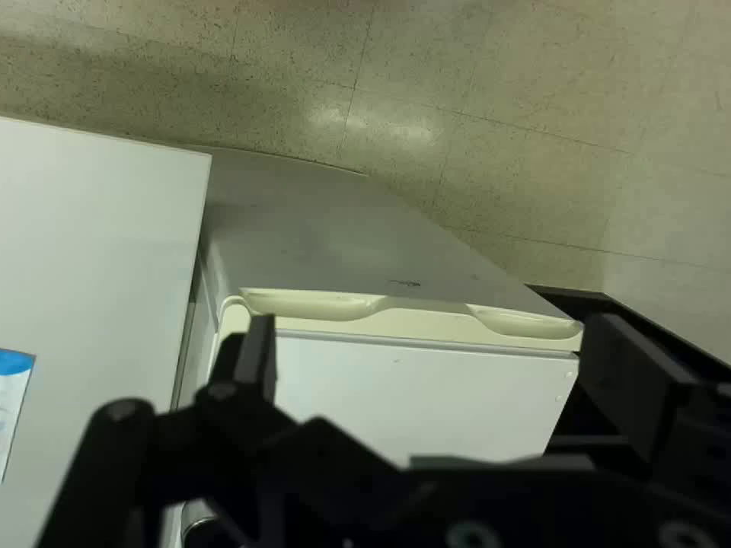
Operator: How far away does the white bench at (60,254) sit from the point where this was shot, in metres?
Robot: 0.668 metres
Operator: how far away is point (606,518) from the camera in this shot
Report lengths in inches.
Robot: 3.5 inches
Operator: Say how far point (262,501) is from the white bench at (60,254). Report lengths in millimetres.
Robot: 676 millimetres
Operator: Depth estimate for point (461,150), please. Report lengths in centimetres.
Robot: 153.9 centimetres
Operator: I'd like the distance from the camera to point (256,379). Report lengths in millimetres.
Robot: 123 millimetres
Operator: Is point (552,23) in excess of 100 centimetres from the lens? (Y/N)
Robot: Y
